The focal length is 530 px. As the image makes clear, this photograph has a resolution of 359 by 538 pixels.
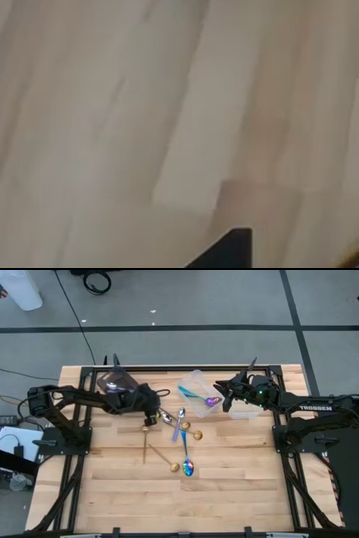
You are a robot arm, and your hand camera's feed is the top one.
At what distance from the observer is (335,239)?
14.3 cm

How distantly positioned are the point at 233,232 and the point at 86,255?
0.09 metres

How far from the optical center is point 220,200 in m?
0.16

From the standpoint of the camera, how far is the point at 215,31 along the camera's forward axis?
0.19 meters

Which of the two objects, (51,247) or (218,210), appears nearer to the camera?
(218,210)

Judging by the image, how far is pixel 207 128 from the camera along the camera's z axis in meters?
0.17

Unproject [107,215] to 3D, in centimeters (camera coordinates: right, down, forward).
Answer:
(-2.3, 2.7, 18.1)

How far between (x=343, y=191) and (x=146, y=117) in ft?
0.24

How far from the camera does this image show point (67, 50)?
216 millimetres

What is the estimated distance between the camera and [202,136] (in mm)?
175

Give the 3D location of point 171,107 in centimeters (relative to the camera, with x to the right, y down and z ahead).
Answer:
(-0.2, -0.9, 18.5)

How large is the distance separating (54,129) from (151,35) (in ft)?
0.16

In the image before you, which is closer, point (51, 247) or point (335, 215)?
point (335, 215)

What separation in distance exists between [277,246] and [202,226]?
2.5 cm

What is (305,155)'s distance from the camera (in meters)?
0.16

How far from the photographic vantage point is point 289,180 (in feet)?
0.51

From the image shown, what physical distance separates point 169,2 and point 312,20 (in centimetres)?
5.6

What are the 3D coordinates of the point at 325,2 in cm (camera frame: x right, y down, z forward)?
(4.8, -4.4, 17.2)

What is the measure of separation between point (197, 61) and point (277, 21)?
31mm

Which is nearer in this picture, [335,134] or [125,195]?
[335,134]

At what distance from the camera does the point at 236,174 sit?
0.17 metres
